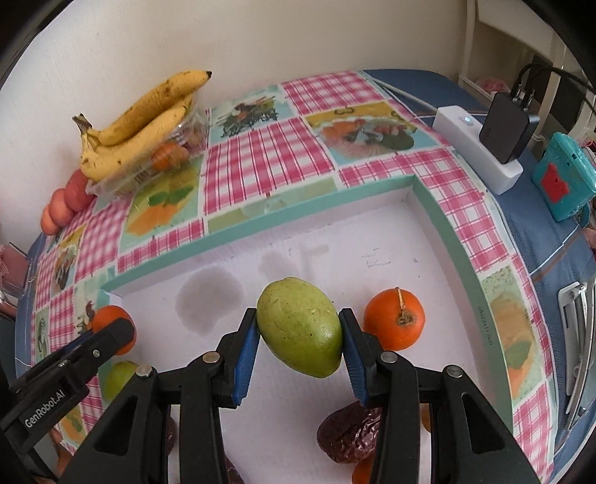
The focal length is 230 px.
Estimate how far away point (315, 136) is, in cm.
21.6
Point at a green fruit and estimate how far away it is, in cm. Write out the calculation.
Pixel: (297, 318)
Edge pixels: (266, 343), (337, 314)
Span in the image = sqrt((337 - 266)^2 + (343 - 314)^2) = 77 px
True span: about 3.5 cm
Distance from the camera = focal length * true span / span in the image = 230 * 3.5 / 77 = 10.5 cm
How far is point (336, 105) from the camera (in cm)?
24.7
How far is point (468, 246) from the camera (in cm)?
14.5
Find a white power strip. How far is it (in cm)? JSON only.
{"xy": [454, 121], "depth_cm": 17.1}
